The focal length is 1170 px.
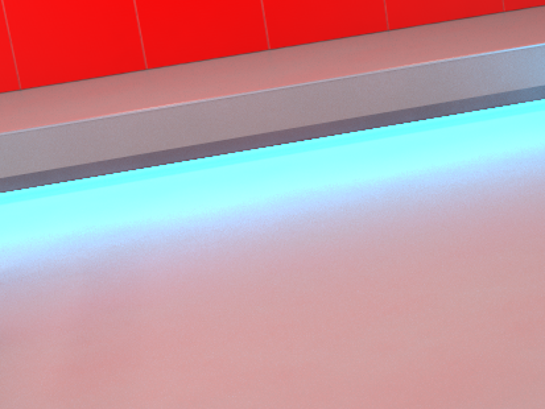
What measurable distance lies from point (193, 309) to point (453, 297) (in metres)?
0.63

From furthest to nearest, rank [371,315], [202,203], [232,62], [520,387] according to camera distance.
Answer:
[232,62] → [202,203] → [371,315] → [520,387]

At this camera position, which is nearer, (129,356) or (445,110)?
(129,356)

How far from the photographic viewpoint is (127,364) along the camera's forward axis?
262cm

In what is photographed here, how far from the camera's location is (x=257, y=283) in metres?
2.96

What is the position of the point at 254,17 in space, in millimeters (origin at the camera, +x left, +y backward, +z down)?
(76, -4732, -757)

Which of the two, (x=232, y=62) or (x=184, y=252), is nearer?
(x=184, y=252)

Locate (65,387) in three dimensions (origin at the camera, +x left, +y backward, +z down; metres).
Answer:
(0.43, -2.56, 0.38)

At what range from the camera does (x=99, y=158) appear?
159 inches

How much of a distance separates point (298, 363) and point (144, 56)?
2.52 m

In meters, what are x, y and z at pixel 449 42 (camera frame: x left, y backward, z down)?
(-0.66, -4.33, -0.61)

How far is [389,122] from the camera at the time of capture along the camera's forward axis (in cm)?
428

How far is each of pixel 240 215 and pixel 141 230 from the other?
296mm

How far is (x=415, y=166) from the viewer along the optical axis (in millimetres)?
3718

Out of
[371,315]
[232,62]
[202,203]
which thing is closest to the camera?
[371,315]

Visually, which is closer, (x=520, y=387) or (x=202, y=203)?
(x=520, y=387)

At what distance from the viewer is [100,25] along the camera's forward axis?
469 centimetres

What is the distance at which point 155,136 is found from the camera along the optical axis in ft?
13.2

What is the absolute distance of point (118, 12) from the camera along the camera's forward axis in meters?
4.68

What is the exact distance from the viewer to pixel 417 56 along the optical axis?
4168 mm

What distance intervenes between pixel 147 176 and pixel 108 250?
0.76m

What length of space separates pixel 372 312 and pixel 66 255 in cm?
112

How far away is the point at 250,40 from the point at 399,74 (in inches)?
36.5
